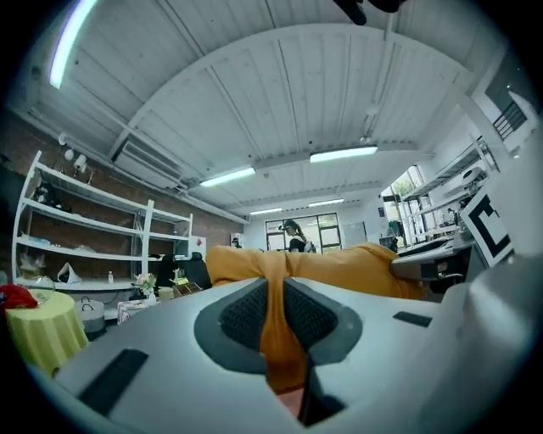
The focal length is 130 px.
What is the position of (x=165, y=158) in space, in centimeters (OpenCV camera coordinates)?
(-188.9, -100.0, 179.0)

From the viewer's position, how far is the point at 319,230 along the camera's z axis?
4708 millimetres

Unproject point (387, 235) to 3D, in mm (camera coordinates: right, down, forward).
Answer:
(4672, 859, 4153)

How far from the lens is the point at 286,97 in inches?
48.40

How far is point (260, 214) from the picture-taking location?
199.44 inches

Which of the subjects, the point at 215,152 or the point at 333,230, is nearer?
the point at 215,152

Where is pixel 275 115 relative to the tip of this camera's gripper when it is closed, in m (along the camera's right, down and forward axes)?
(0.034, -1.397, 1.387)

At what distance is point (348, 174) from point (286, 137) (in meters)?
2.101

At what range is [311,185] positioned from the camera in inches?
141.03

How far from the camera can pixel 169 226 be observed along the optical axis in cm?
245.5

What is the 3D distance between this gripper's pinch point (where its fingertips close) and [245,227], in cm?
524.8

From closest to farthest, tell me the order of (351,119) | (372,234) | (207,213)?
(351,119) → (207,213) → (372,234)

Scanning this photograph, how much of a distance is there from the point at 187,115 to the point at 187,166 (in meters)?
1.078

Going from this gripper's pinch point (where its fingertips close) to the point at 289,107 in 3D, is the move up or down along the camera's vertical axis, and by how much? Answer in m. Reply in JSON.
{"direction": "up", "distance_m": 1.442}

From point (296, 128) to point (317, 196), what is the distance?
8.275 feet

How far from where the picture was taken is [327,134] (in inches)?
71.16

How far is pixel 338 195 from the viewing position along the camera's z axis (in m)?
3.992

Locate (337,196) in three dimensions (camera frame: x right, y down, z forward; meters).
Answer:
(2.215, -0.613, 4.082)

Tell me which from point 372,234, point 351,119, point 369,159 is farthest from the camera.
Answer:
point 372,234

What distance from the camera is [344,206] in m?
4.725

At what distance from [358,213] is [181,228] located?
5.826 metres

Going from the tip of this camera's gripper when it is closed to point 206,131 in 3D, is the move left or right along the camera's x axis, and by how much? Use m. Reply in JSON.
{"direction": "left", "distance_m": 0.988}

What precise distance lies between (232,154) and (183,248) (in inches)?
86.84

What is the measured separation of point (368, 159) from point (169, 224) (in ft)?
15.619

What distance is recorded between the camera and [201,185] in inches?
92.25

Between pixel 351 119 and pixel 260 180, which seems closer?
pixel 351 119

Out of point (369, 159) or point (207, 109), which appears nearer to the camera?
point (207, 109)
